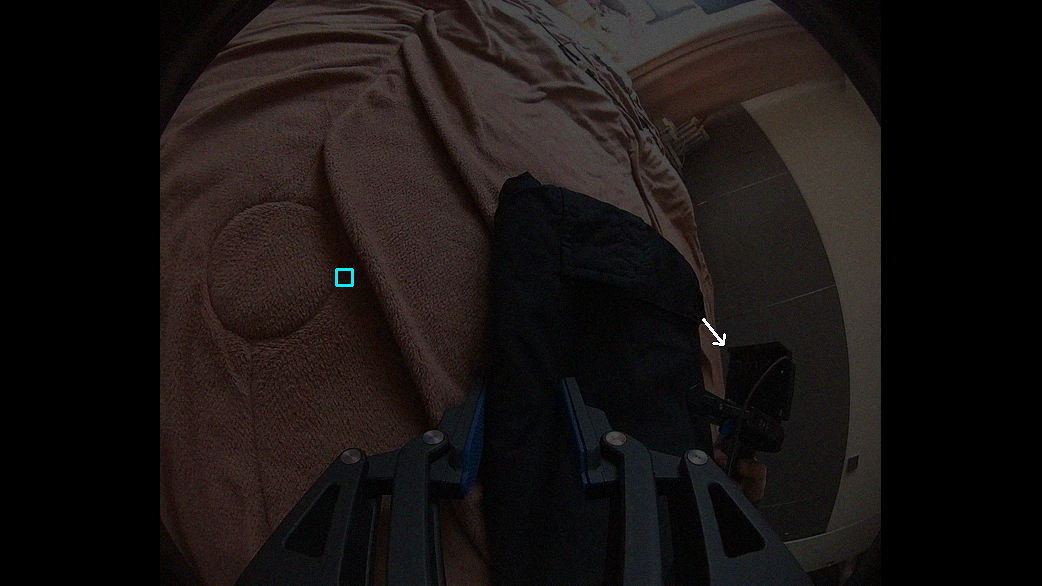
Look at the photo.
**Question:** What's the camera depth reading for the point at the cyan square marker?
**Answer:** ~0.087 metres

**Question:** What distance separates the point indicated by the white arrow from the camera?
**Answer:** ~1.195 metres

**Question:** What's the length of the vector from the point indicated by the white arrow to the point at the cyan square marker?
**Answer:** ~1.606 metres

